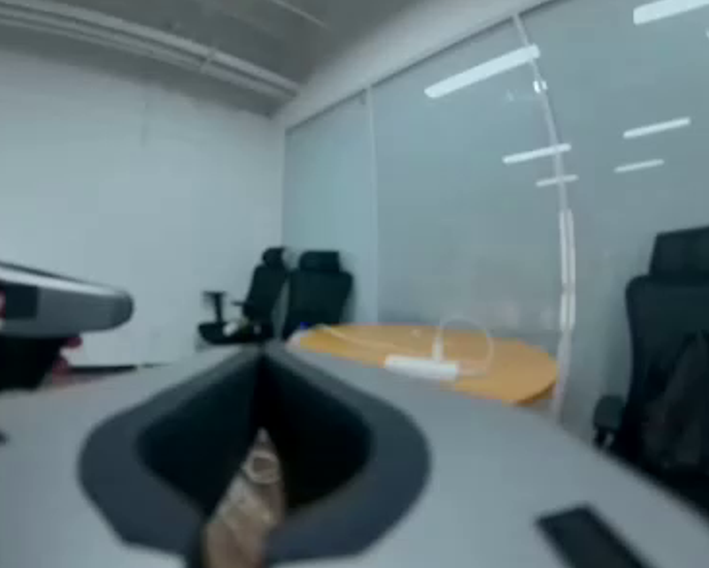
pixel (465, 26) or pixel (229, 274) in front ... pixel (465, 26)
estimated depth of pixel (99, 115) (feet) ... 4.8
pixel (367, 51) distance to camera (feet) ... 6.0
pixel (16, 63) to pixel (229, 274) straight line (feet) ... 8.9
